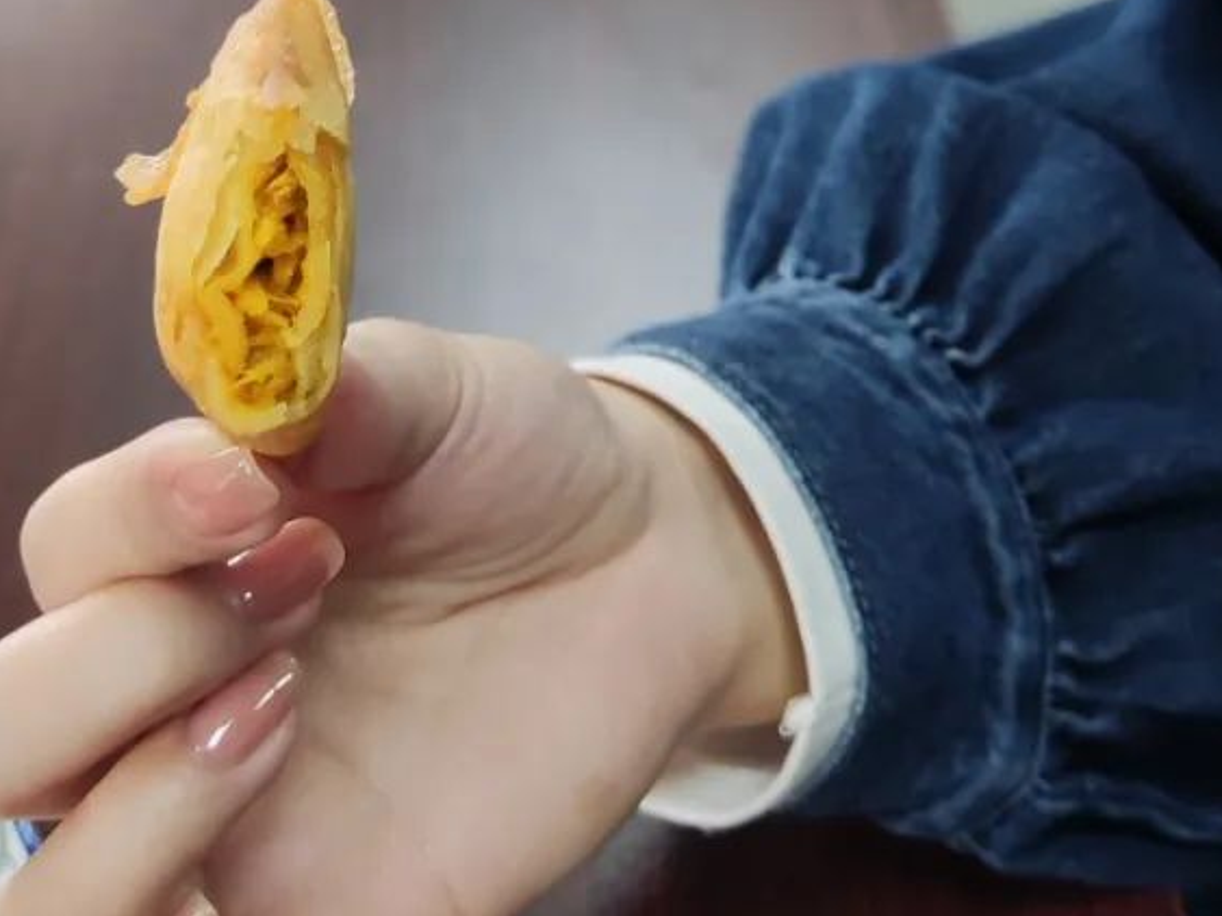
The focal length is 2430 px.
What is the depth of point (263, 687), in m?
0.332
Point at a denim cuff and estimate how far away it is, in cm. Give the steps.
Position in the image: (899, 545)
Endpoints: (795, 278), (993, 819)
Size in the image = √((993 - 795)² + (819 - 278)²) = 576 px
Actual size ≈ 9.6 cm
Distance from the camera = focal length · actual size / size in the image = 2430 · 9.6 / 576 = 40.5 cm
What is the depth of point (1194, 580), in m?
0.409
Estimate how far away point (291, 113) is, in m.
0.293
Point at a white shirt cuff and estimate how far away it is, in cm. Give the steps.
Position in the image: (812, 600)
Endpoints: (708, 380), (784, 802)
Size in the image = √((784 - 708)² + (802 - 380)²) = 429 px
Actual size ≈ 7.0 cm
Distance from the camera = focal length · actual size / size in the image = 2430 · 7.0 / 429 = 39.7 cm
